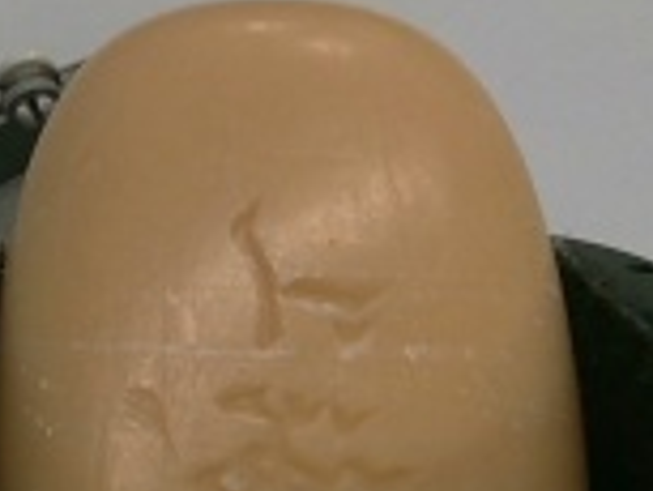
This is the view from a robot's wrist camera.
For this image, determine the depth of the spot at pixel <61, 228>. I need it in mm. Approximately 85 mm.
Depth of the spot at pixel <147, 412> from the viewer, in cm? 8 cm or so.
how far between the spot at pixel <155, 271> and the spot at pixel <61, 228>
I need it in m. Approximately 0.01 m.
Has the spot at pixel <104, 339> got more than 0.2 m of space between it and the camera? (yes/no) No.
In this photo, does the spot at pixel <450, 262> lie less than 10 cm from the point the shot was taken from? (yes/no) Yes.
